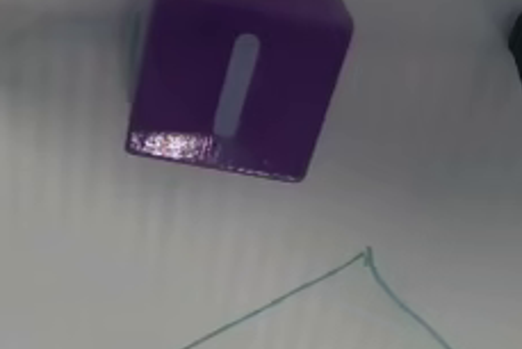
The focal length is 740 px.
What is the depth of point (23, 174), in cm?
13.6
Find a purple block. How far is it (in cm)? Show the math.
Pixel: (249, 35)
Edge pixels: (141, 53), (331, 91)
Size in the image = √((331 - 141)² + (91 - 53)²) = 194 px
Actual size ≈ 2.9 cm
Depth = focal length × actual size / size in the image = 740 × 2.9 / 194 = 11.1 cm
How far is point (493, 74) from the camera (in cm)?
12.5
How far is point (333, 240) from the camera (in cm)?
14.2
